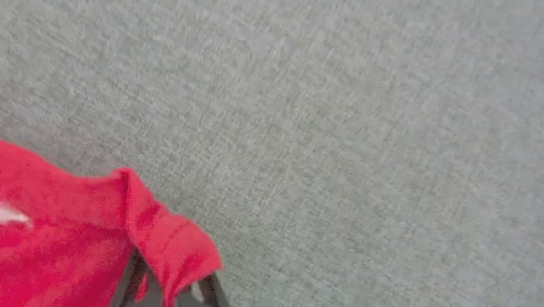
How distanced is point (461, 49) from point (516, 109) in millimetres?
31

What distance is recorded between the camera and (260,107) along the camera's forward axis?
0.145 m

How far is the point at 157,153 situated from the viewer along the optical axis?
0.426 feet

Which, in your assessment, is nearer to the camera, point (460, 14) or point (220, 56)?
point (220, 56)

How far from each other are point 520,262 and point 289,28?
118 millimetres

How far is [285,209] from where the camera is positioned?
143 millimetres

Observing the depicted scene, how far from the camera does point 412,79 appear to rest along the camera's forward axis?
6.70 inches

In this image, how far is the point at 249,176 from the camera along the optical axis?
0.140m

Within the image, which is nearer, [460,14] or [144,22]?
[144,22]

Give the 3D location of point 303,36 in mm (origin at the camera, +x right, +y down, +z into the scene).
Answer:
(10, -39, 156)

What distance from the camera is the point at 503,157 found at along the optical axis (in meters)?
0.180

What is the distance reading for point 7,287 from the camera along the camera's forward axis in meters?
0.103

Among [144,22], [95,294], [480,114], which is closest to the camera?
[95,294]

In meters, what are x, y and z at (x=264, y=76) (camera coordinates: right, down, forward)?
(-0.003, -0.025, 0.148)

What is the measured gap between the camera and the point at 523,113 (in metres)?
0.187

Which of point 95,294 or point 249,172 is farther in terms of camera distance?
point 249,172

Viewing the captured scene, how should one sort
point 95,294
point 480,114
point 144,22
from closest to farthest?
point 95,294
point 144,22
point 480,114

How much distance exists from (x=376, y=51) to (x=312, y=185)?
5.4 cm

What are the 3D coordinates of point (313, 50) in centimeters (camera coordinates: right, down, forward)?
(1.3, -3.4, 15.7)

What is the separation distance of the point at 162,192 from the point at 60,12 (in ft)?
0.208

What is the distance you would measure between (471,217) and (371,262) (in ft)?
0.140

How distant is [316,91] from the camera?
0.154 meters
